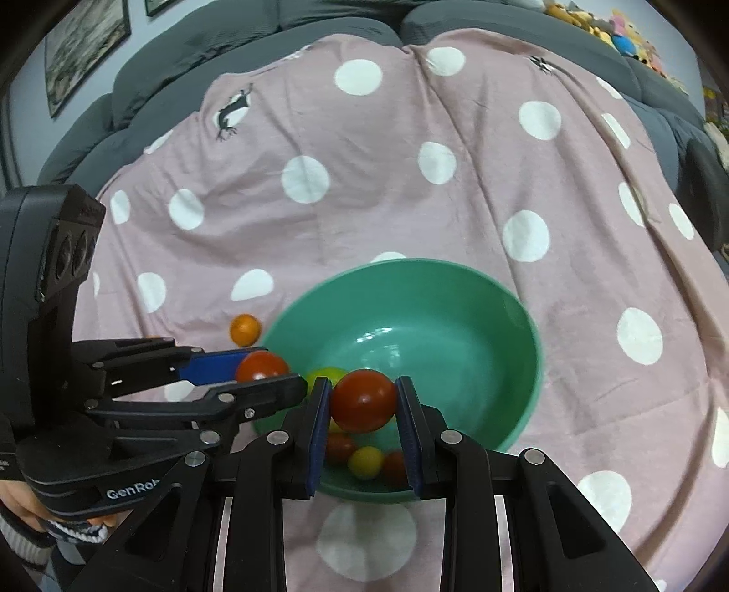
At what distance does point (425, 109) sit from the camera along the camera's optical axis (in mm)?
342

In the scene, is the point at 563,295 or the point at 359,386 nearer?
the point at 359,386

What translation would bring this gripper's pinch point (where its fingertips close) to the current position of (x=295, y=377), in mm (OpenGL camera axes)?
(-35, 4, -6)

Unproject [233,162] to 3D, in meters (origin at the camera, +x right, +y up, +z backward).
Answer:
(-0.184, 0.214, -0.329)

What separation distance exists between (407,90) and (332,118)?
0.397 feet

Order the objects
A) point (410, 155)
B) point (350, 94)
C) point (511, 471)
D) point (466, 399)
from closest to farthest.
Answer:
point (511, 471) → point (466, 399) → point (350, 94) → point (410, 155)

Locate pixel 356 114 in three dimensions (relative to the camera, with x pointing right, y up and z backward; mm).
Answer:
(-8, 267, -312)

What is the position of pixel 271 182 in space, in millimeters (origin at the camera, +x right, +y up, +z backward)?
(-127, 181, -347)

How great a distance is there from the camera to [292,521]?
160 mm

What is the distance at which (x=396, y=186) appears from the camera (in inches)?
14.65

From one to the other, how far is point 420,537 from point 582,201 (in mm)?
388

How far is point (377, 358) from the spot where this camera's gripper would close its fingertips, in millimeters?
138

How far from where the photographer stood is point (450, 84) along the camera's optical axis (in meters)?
0.301

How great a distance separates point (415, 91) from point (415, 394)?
0.429 m

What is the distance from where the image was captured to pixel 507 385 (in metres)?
0.193

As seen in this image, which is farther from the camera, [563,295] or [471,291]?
[563,295]

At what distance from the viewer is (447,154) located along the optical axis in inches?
14.02

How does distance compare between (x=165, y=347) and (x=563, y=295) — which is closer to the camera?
(x=165, y=347)

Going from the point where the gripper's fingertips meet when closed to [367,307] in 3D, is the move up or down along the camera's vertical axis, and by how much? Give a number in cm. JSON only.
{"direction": "up", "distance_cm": 4.2}

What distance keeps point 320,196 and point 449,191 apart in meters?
0.185

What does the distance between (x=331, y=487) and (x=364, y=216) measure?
1.144 ft

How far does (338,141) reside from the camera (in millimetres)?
328

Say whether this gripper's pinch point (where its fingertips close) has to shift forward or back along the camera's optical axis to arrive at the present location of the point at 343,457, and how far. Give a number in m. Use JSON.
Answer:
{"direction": "forward", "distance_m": 0.055}

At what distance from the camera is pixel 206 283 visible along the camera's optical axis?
39.5 centimetres

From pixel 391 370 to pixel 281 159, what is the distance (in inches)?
12.09

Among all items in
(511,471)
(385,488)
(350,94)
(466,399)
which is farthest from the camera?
(350,94)

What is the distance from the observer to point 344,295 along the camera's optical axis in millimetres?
260
